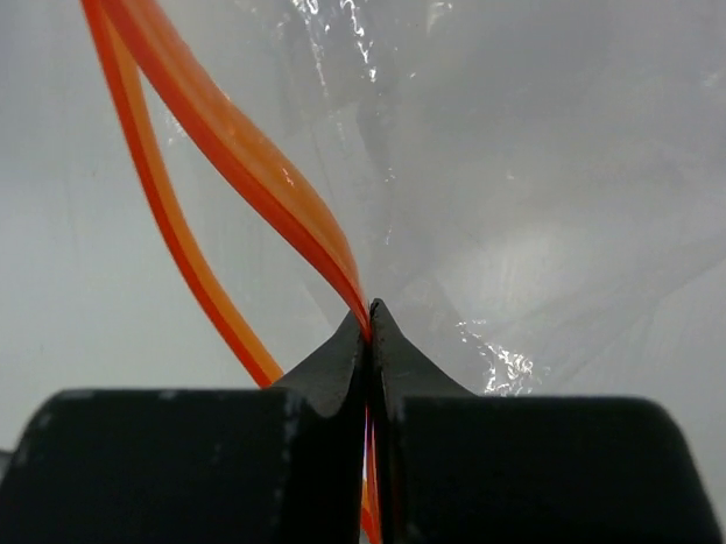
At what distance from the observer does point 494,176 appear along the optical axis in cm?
25.3

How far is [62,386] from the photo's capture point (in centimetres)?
34.4

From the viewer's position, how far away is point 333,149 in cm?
26.2

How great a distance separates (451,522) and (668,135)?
0.270m

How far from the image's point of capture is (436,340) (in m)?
0.286

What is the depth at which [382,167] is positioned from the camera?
0.855 feet

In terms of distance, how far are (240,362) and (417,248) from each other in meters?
0.146

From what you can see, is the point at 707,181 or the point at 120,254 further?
the point at 120,254

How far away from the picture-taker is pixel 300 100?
258mm

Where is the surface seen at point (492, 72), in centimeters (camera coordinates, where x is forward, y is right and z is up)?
(23.8, 6.8, 10.5)

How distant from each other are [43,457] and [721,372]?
33.3cm

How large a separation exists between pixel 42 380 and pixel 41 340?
0.034 metres

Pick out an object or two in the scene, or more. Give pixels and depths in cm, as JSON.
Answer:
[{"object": "zip-top bag", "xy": [550, 168], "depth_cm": 24.7}]

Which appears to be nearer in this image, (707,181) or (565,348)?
(707,181)

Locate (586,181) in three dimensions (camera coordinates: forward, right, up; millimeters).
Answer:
(246, 122, 50)

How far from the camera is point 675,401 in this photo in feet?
0.896

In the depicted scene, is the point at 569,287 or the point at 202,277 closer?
the point at 569,287

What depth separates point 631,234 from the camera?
0.250 m
